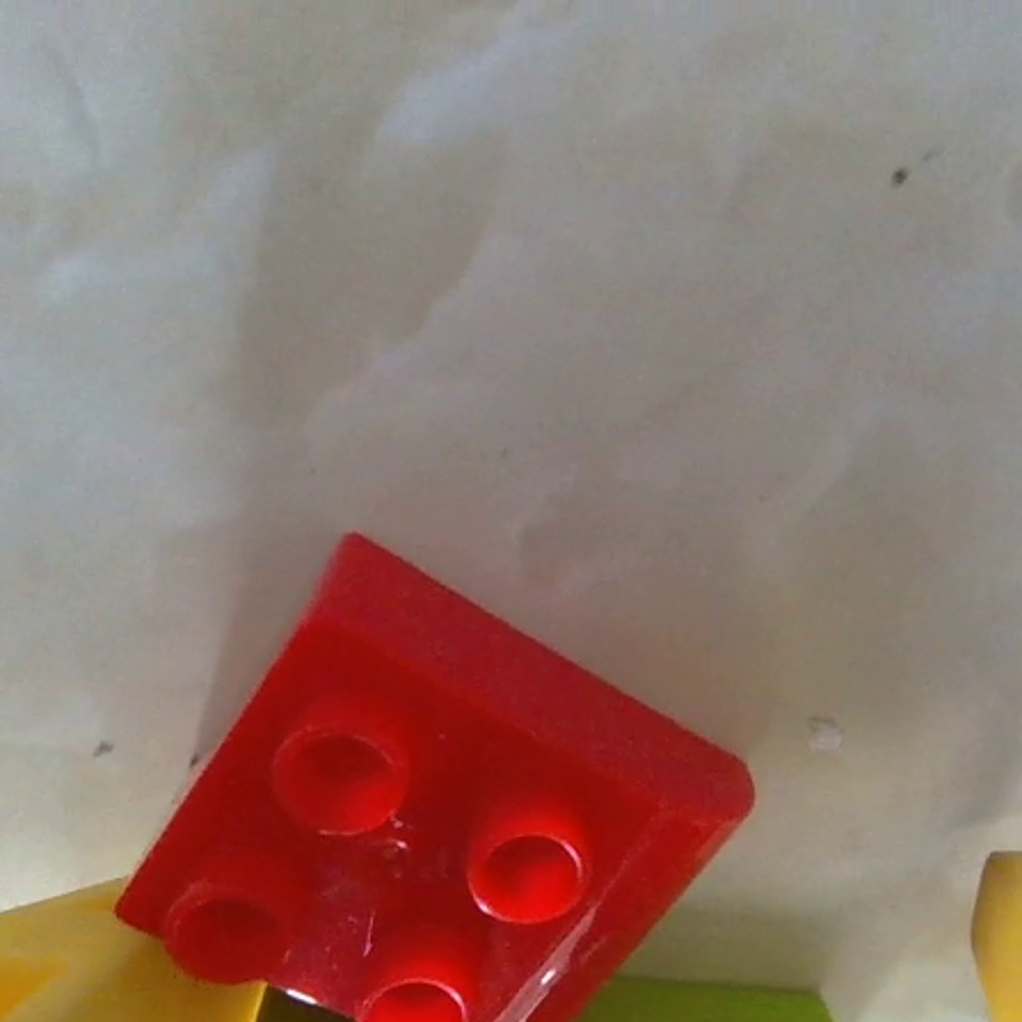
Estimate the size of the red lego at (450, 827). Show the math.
Physical size: about 3.6 cm
Edge pixels: (337, 1010), (557, 656)
Size in the image = sqrt((557 - 337)^2 + (1010 - 656)^2) = 417 px
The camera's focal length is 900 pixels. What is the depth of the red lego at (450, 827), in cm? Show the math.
Distance = focal length * physical size / size in the image = 900 * 3.6 / 417 = 7.8 cm
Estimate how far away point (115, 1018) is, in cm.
6.7
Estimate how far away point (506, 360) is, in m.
0.078
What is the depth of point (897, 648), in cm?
9.4
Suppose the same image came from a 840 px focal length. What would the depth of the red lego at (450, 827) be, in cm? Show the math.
Distance = focal length * physical size / size in the image = 840 * 3.6 / 417 = 7.3 cm
